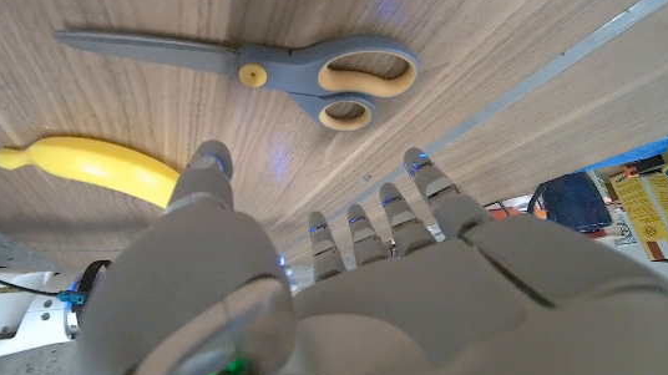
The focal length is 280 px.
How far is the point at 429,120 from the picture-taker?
25.3 cm

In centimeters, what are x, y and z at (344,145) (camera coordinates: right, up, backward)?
(0.9, 3.8, -27.4)

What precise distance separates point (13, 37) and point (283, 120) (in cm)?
15.6

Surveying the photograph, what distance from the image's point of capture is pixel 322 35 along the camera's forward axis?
0.525 feet

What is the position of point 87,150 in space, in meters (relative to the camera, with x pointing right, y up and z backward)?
(-0.192, 0.027, -0.202)

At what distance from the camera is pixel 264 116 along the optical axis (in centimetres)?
21.9

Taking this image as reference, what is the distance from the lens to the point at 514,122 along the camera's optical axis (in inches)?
10.89

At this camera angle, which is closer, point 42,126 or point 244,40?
point 244,40

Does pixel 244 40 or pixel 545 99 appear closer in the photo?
pixel 244 40

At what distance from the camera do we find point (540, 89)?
23.5cm

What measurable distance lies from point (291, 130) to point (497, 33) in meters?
0.157

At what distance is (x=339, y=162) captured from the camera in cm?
30.7

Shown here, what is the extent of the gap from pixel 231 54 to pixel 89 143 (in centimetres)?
14.7

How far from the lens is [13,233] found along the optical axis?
0.384 meters

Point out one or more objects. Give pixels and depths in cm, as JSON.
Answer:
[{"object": "banana", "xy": [91, 167], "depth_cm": 20.6}, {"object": "scissors", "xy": [289, 71], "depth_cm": 16.4}]

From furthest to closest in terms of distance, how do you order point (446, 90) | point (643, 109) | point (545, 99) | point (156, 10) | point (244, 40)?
point (643, 109) > point (545, 99) > point (446, 90) > point (244, 40) > point (156, 10)

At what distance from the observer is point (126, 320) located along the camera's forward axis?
0.183 ft

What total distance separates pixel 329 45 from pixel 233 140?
124 millimetres
